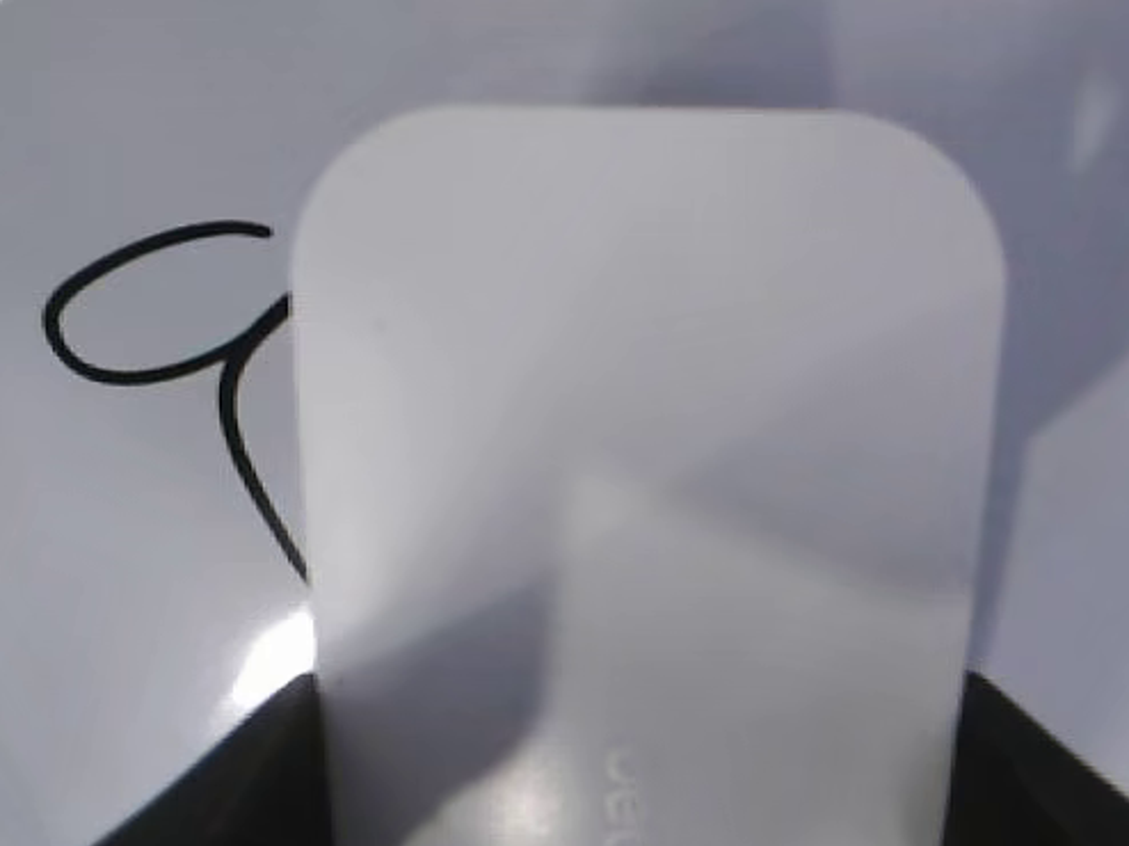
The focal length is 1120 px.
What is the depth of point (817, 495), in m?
0.099
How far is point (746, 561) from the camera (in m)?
0.100
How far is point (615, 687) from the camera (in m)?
0.104
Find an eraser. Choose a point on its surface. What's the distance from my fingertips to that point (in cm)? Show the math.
Where the fingertips would meet: pixel (629, 740), depth: about 12.1 cm
Eraser: pixel (636, 499), depth: about 9.9 cm
Forward = object depth - fingertip depth = 9.9 - 12.1 = -2.2 cm
Right of the fingertips: about 0.1 cm
Down from the fingertips: about -2.6 cm
Distance = sqrt(forward^2 + right^2 + down^2) = sqrt((-2.2)^2 + 0.1^2 + (-2.6)^2) = 3.4 cm
